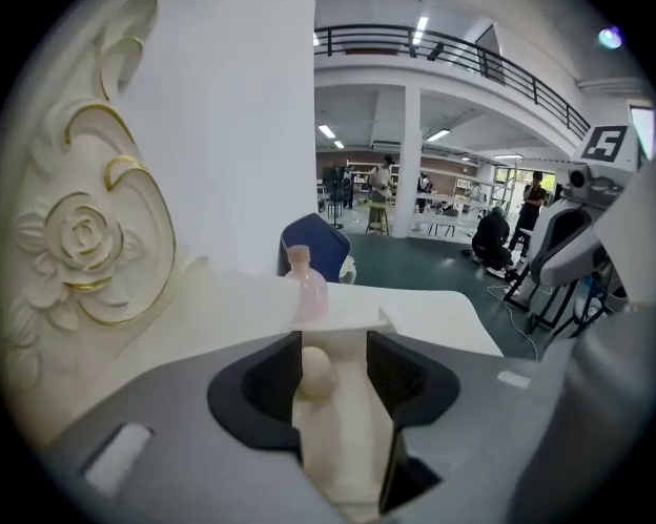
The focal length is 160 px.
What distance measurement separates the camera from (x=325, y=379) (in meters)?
0.12

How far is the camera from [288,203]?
0.46m

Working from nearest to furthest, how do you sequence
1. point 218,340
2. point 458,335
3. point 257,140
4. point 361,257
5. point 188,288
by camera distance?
point 218,340, point 188,288, point 458,335, point 257,140, point 361,257

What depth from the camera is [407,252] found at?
84.43 inches

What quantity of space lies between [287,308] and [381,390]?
0.328 ft

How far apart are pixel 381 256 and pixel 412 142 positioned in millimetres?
1663

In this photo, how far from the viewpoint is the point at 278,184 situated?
0.39 m

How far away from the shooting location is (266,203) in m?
0.35

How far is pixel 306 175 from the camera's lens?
57.4 centimetres

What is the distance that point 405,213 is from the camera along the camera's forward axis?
226.8 cm

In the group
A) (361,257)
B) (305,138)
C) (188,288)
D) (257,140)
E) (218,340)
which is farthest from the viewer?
(361,257)

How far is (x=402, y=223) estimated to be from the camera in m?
2.36

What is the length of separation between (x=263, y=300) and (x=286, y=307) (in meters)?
0.03

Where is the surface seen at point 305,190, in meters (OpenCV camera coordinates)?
(-0.088, -0.277, 0.580)

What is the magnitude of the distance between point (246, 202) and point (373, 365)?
1.073 feet

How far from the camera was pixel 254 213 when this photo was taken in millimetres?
315

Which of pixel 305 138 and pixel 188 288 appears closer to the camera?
pixel 188 288

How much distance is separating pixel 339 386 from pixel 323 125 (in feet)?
14.77

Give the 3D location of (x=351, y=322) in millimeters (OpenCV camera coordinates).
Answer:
(35, 91, 227)

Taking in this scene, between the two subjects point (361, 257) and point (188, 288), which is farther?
point (361, 257)

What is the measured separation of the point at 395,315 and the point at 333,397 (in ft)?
0.51

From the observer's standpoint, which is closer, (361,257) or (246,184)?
(246,184)

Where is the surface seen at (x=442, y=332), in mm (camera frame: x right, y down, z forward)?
(171, 107, 197)
